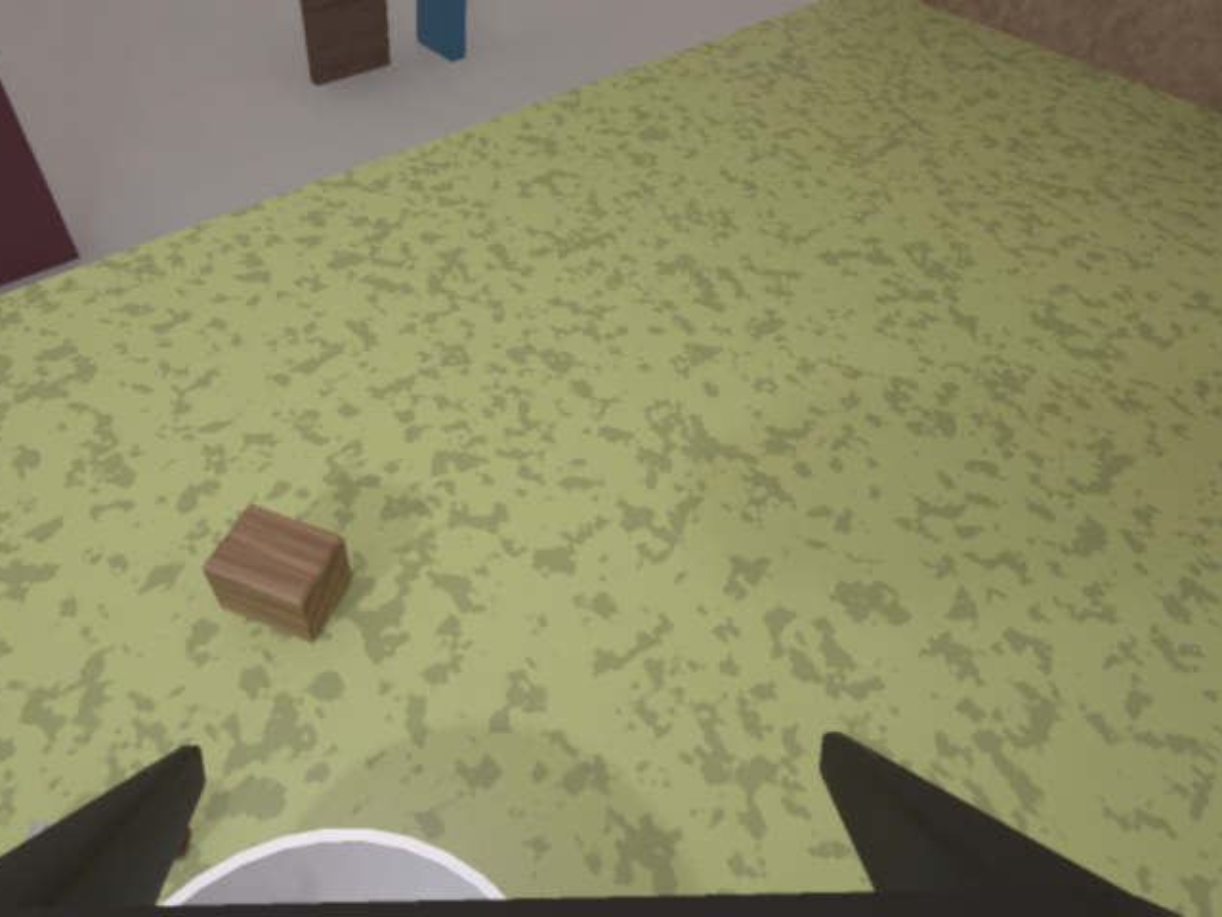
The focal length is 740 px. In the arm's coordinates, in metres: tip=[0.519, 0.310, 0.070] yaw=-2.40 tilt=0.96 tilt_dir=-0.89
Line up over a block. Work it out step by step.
Block: pixel (279, 572)
Where the gripper would land if it went straight down: (483, 888)
Gap right in the picture ≈ -0.072 m
Gap up in the picture ≈ 0.092 m
Picture right, in the arm's axes = (cos(yaw), sin(yaw)) = (cos(-2.40), sin(-2.40)) = (-0.737, -0.675)
Picture up, in the arm's axes = (-sin(yaw), cos(yaw)) = (0.675, -0.737)
Move = gap right × picture right + gap up × picture up = -0.072 × (-0.737, -0.675) + 0.092 × (0.675, -0.737) = (0.115, -0.019) m
Target = tip + move = (0.519, 0.310) + (0.115, -0.019) = (0.634, 0.291) m
Length of the move = √(0.115² + (-0.019)²) = 0.117 m
Already lined up (within 0.02 m)? 0.117 ≥ 0.02, so no
